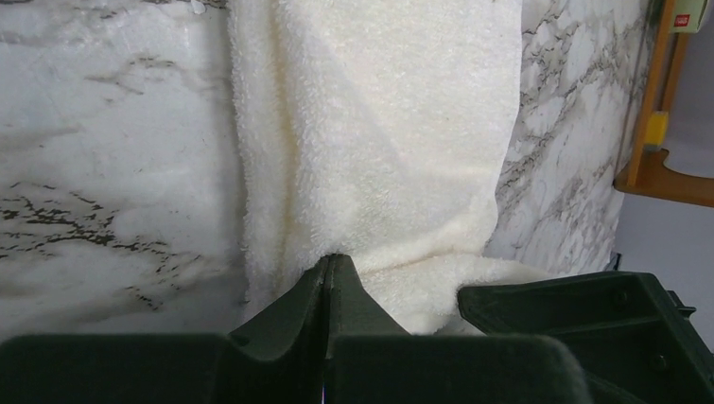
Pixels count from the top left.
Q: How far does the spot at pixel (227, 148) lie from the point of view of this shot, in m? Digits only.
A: 0.114
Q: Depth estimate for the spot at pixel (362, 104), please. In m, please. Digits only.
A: 0.140
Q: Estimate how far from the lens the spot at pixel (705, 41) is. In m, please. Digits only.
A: 0.608
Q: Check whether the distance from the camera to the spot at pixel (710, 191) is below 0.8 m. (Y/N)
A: Y
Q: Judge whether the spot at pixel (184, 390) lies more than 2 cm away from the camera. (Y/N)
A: Y
